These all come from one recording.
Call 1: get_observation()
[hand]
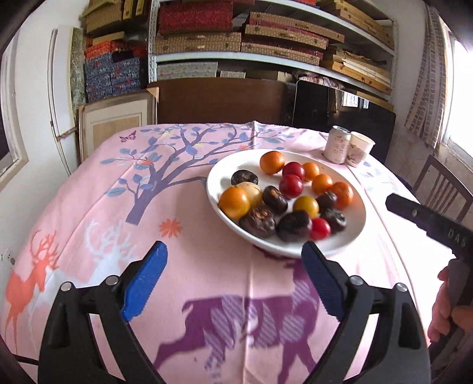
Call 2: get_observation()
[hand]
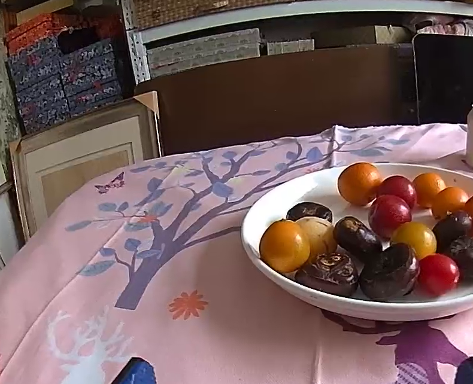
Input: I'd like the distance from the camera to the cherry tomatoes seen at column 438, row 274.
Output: about 21.7 centimeters
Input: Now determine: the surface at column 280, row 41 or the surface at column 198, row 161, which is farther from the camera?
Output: the surface at column 280, row 41
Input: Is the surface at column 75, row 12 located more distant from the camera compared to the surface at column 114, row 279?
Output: yep
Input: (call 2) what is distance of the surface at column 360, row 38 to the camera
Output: about 117.5 centimeters
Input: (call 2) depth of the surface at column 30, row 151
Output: about 128.1 centimeters
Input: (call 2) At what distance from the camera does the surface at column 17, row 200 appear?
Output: about 129.1 centimeters
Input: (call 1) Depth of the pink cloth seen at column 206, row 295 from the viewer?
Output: about 16.4 centimeters
